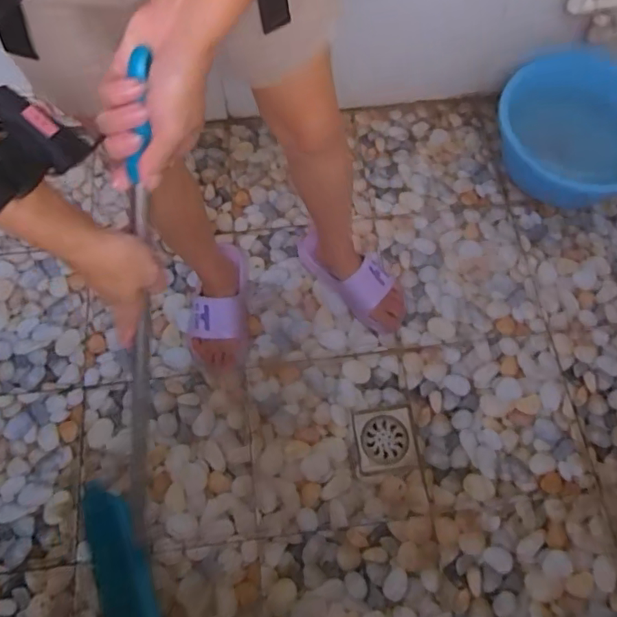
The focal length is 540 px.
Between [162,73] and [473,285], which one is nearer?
[162,73]

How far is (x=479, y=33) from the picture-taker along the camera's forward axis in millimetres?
1191

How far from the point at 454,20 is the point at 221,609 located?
1.27 meters

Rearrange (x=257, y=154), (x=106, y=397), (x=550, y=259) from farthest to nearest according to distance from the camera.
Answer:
(x=257, y=154), (x=550, y=259), (x=106, y=397)

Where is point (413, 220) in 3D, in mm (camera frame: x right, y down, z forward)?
(235, -197, 1193)

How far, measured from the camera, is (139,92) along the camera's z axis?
0.38m

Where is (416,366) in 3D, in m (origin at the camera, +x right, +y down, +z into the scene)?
(0.211, 0.113, 1.051)

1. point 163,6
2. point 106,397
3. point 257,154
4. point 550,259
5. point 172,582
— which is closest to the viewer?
point 163,6

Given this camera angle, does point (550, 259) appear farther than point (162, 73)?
Yes

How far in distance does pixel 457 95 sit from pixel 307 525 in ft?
3.38

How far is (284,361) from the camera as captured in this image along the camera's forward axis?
1.06 m

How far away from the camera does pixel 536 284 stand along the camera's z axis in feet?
3.68

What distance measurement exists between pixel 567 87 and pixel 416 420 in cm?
79.2

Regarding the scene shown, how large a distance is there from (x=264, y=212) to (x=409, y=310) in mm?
391

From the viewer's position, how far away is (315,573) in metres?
0.91

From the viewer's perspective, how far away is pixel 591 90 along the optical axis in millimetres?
1144

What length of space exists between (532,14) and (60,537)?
4.443ft

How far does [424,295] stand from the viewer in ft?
3.65

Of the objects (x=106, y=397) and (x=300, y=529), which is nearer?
(x=300, y=529)

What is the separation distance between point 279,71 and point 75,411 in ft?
2.45

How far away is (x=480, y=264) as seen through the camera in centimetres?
114.0

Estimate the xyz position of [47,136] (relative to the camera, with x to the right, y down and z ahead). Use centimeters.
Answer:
(-19.7, -13.0, 41.1)

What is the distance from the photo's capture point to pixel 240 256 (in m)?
1.16
